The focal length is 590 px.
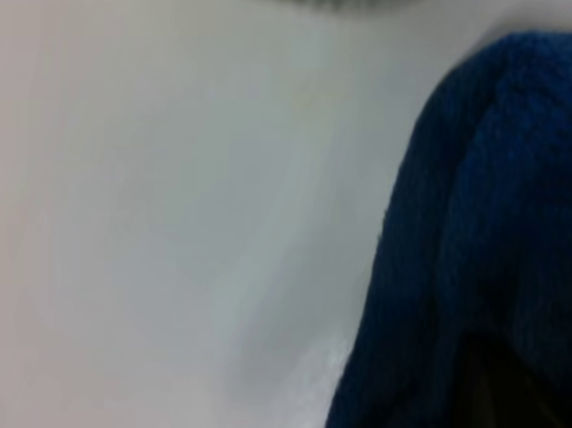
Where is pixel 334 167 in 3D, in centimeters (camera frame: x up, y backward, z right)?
(1.0, -13.1, 1.1)

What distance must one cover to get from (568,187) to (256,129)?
0.066 m

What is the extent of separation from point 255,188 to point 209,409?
57 millimetres

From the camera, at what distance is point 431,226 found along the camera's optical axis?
127 mm

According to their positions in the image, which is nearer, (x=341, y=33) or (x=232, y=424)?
(x=341, y=33)

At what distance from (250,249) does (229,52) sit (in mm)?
45

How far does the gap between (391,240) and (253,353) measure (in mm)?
43

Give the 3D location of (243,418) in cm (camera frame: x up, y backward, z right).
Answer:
(-5.0, -14.6, -1.0)

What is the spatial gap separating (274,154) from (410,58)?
0.116 ft

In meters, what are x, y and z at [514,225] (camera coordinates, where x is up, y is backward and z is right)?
(-0.002, -0.122, 0.046)

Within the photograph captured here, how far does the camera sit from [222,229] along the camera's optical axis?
138mm

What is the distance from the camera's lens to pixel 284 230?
5.34 inches

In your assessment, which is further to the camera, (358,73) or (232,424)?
(232,424)

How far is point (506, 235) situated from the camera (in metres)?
0.122

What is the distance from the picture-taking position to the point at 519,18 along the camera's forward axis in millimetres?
119

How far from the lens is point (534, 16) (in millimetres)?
119

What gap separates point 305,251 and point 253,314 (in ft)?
0.066

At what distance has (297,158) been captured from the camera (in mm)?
132

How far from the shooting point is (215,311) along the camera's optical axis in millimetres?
142

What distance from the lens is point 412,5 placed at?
12.2 centimetres

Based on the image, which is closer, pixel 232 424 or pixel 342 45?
pixel 342 45
